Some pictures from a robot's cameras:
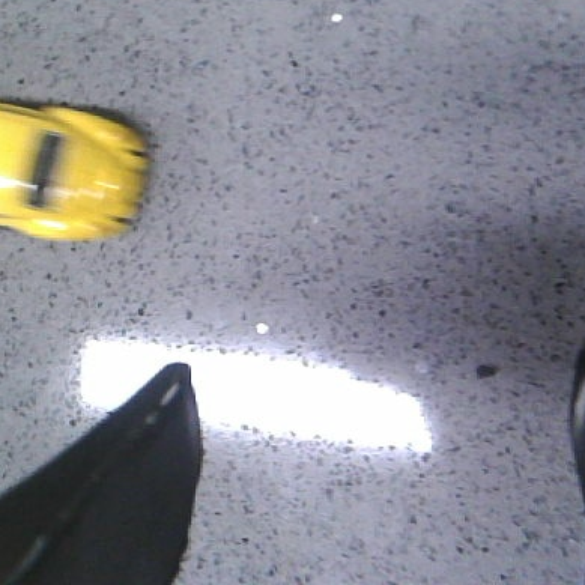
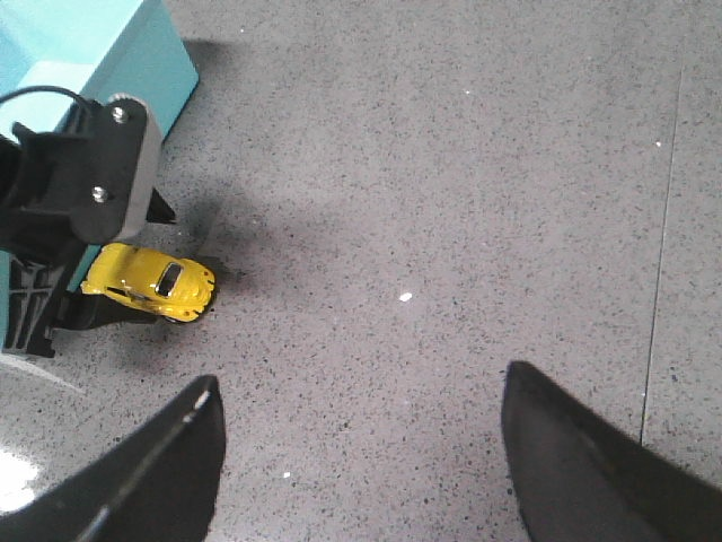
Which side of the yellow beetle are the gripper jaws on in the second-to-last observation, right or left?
right
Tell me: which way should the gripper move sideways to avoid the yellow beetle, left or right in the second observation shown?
right
